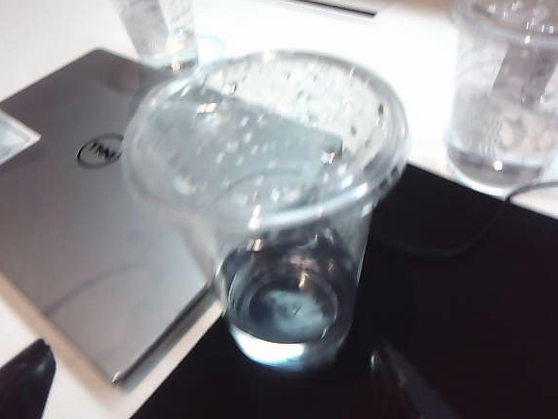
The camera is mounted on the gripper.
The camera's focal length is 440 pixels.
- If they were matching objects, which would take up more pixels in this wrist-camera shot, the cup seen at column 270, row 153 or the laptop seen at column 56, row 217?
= the cup
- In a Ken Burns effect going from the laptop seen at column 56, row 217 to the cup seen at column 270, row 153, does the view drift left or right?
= right
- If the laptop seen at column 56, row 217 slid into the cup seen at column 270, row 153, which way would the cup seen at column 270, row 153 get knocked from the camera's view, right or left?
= right
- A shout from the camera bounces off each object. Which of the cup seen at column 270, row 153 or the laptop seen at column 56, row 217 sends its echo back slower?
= the laptop
